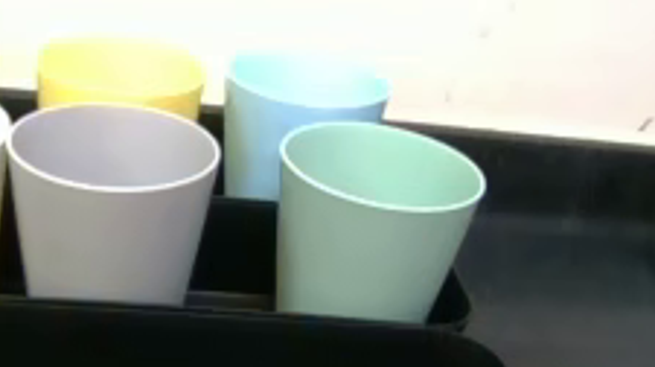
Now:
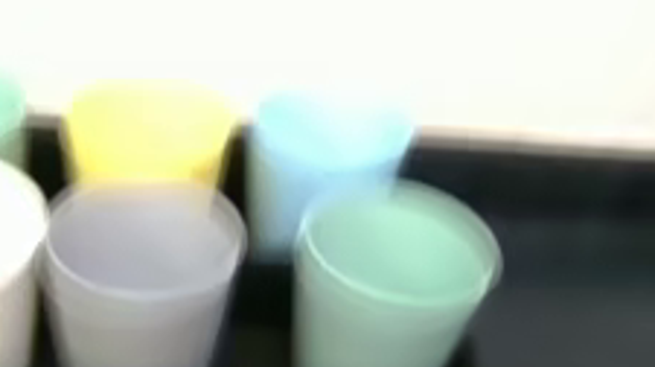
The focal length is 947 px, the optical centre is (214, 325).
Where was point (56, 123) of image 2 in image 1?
[30, 92]
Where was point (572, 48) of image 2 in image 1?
[543, 27]
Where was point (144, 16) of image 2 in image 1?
out of view
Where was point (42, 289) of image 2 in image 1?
[7, 197]
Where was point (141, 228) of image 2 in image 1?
[111, 145]
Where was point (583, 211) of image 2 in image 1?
[561, 204]
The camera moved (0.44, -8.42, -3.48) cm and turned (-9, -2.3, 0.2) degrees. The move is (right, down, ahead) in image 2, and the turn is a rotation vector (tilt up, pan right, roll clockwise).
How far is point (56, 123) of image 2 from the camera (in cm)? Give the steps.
In image 1: (30, 92)
Lens distortion: small
With the camera's turn undone = (30, 92) rotated by (9, 2.3, -0.2) degrees = (59, -71)
Parallax in y = -71 - 123 = -194 px
Pixels from centre = -71 - 325 = -396 px
Depth = (focal length * move down - pixels from centre * move ahead) / parallax = (947 * (-8.42) - (-396) * (-3.48)) / (-194) = (-7973.74 - 1378.08) / (-194) = -9351.82 / (-194) = 48.2 cm
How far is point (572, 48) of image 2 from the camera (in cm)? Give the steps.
In image 1: (543, 27)
Lens distortion: small
With the camera's turn undone = (543, 27) rotated by (9, 2.3, -0.2) degrees = (608, -154)
Parallax in y = -154 - 48 = -202 px
Pixels from centre = -154 - 325 = -479 px
Depth = (focal length * move down - pixels from centre * move ahead) / parallax = (947 * (-8.42) - (-479) * (-3.48)) / (-202) = (-7973.74 - 1666.92) / (-202) = -9640.66 / (-202) = 47.7 cm
